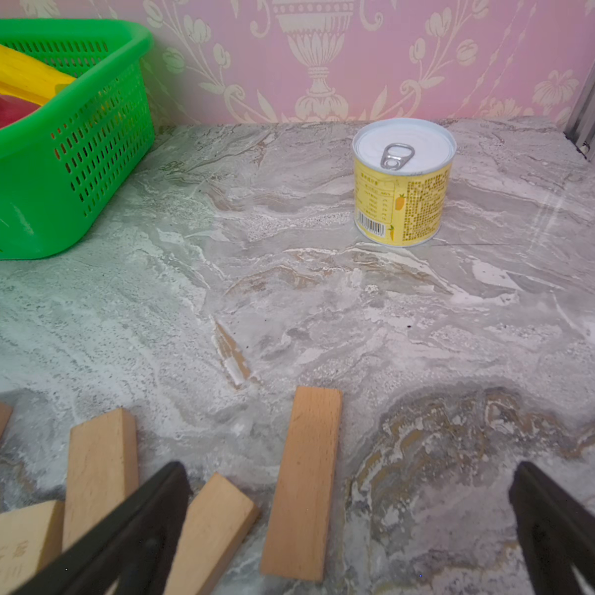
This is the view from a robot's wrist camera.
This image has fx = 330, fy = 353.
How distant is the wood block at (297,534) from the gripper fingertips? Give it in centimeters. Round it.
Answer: 6 centimeters
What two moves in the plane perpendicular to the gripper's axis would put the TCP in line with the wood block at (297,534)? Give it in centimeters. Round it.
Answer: 2 centimeters left, 6 centimeters down
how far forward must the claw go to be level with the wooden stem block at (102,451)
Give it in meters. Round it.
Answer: 0.05 meters
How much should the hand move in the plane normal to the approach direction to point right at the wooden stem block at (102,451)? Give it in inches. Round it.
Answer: 5 inches left, 2 inches down
